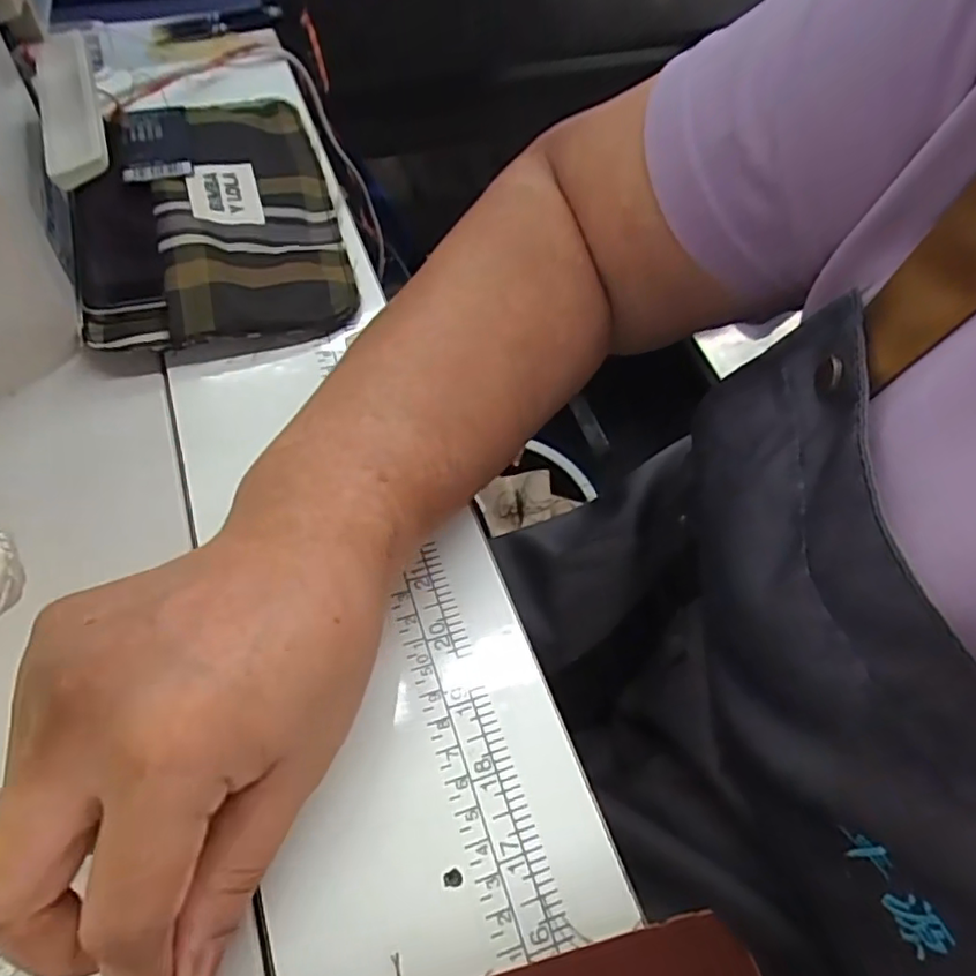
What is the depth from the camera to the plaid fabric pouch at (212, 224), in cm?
35.9
